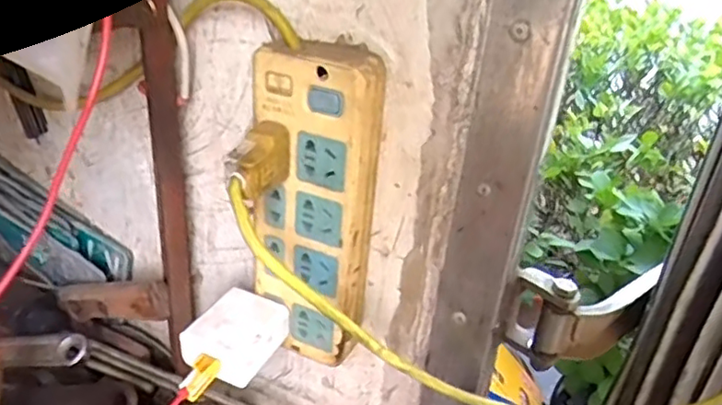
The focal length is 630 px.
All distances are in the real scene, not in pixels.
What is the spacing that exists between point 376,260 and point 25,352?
31.0 centimetres

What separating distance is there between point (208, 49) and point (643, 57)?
1392 millimetres

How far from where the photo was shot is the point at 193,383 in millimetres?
401

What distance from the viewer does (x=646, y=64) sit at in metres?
1.521

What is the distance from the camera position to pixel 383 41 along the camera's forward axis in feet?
1.219

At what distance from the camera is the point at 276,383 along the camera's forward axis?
21.73 inches

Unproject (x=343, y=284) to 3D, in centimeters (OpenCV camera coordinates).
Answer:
(-1.2, 5.6, 42.2)

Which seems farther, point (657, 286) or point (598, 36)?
point (598, 36)

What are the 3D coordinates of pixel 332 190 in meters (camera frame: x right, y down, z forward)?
(-0.018, -0.008, 0.391)

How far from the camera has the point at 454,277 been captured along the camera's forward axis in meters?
0.423

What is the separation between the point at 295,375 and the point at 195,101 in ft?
0.803

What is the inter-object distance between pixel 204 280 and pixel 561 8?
35.8 cm

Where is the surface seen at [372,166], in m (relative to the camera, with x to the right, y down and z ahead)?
(0.007, -0.023, 0.395)

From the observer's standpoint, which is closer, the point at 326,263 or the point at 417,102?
the point at 417,102

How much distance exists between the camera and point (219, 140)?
18.10 inches

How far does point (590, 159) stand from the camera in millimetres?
896

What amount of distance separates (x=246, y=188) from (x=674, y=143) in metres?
1.231

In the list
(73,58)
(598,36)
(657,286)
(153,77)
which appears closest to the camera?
(73,58)

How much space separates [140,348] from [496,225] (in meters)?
0.350

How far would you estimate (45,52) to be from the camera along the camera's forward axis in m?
0.282

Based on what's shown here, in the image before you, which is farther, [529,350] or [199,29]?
[529,350]

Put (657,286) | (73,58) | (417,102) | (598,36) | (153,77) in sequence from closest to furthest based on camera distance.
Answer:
(73,58) → (417,102) → (153,77) → (657,286) → (598,36)

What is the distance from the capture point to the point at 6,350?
52.1 cm
